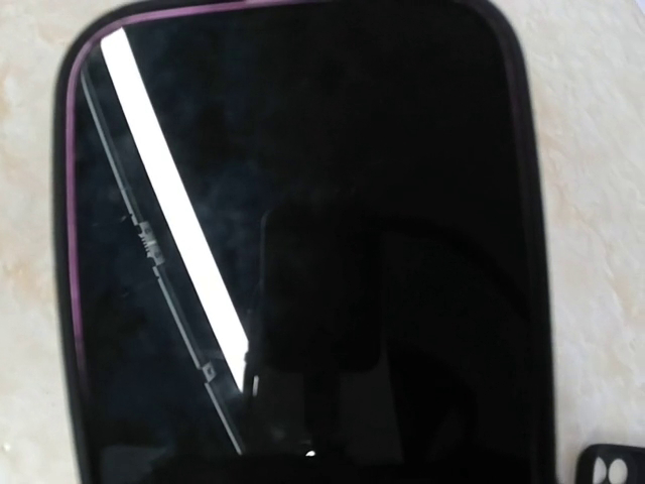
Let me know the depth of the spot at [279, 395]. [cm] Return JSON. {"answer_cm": 7.4}
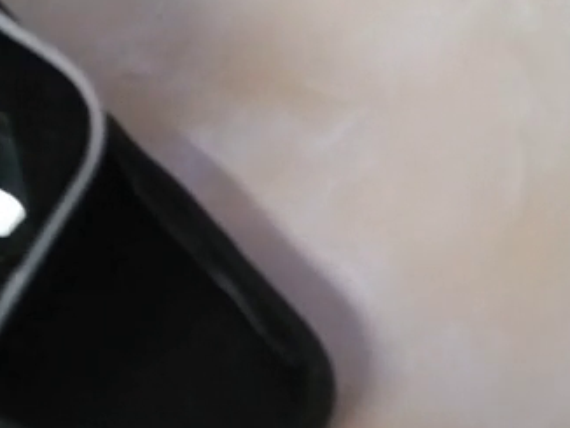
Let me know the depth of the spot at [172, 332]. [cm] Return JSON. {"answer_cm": 15.3}
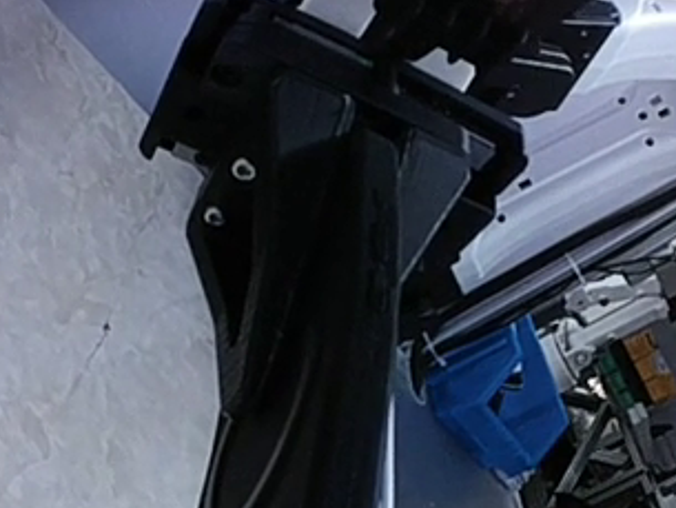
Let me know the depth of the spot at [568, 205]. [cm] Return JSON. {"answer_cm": 77.9}
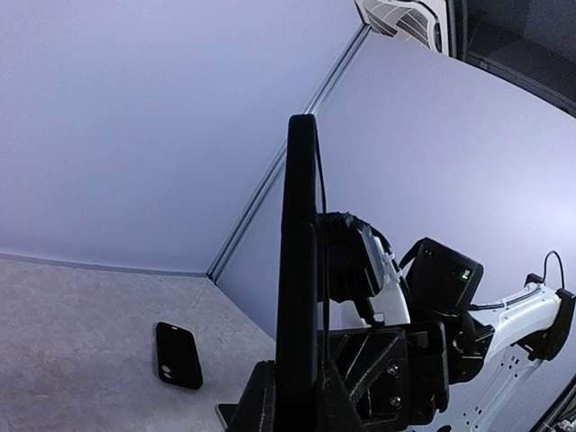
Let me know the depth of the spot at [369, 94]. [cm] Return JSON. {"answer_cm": 86.5}
